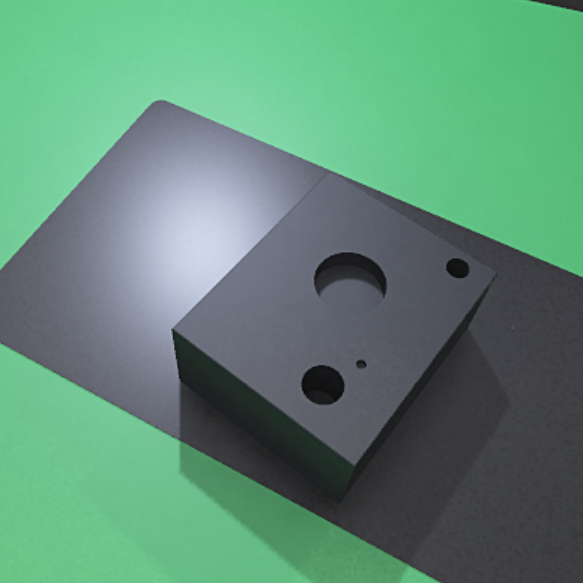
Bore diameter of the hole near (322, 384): 2.0cm
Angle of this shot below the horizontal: 58°
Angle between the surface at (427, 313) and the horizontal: 0°
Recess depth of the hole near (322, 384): 2.9cm
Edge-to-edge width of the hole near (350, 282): 3.7cm
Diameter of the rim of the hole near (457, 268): 1.2cm
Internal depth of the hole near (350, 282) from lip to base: 1.2cm
